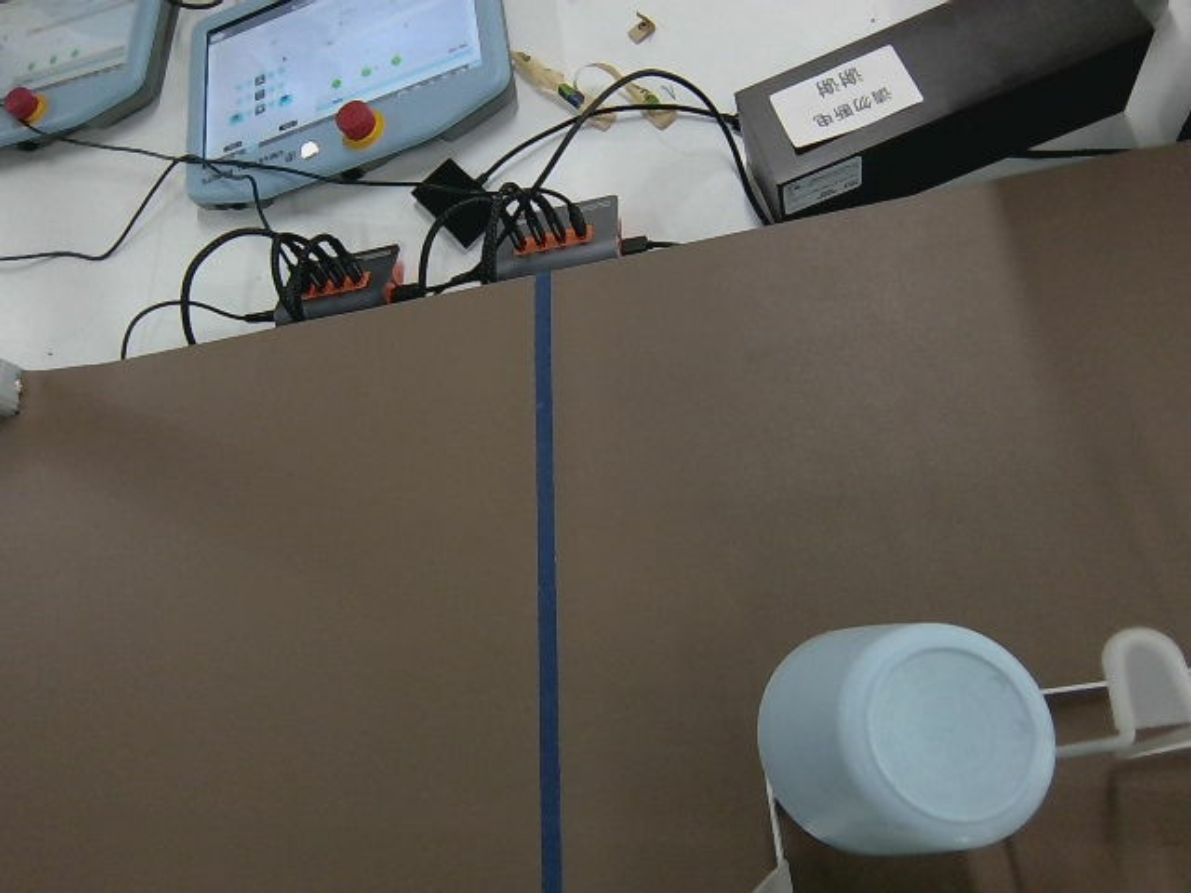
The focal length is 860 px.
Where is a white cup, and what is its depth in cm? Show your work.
Position in the image: (907, 733)
Edges: (906, 626), (906, 853)
Size in the image = 853 − 626 = 227 px
Physical size ≈ 5.9 cm
Distance from the camera = focal length × physical size / size in the image = 860 × 5.9 / 227 = 22.4 cm
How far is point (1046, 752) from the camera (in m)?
0.223
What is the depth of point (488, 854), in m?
0.400
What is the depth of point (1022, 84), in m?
0.500
